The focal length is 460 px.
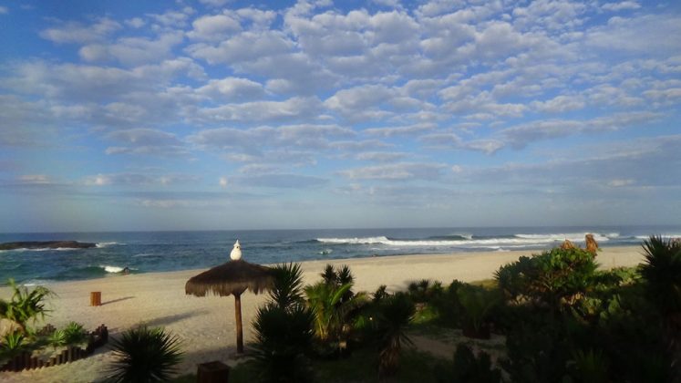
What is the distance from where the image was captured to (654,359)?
4.25m

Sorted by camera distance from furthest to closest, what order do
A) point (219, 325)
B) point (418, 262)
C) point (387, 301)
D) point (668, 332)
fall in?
point (418, 262), point (219, 325), point (387, 301), point (668, 332)

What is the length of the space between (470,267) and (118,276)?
22474 millimetres

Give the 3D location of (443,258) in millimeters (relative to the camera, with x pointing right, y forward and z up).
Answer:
(8117, 35875, -5280)

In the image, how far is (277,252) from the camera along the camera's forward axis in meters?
57.8

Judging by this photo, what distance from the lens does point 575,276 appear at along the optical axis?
408 inches

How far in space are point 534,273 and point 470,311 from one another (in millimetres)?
1941

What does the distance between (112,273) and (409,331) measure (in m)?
30.8

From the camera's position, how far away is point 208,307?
15.3 metres

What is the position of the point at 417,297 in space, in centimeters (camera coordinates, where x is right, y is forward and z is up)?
(227, 1334, -311)

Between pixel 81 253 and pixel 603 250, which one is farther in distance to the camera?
pixel 81 253

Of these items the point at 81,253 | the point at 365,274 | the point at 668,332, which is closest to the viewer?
the point at 668,332

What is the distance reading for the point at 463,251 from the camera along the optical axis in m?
51.5

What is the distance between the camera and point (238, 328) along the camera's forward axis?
9.28m

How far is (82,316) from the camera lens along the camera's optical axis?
14.1 metres

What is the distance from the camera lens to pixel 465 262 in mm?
31391

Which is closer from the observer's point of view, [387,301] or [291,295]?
[387,301]

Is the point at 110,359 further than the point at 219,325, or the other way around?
the point at 219,325

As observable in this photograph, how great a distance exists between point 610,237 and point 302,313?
289ft

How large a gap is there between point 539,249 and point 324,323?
153ft

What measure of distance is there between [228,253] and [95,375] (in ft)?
157

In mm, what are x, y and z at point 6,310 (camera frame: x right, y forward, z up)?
(-6773, 9242, -2415)

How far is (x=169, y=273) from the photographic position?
30.7 meters
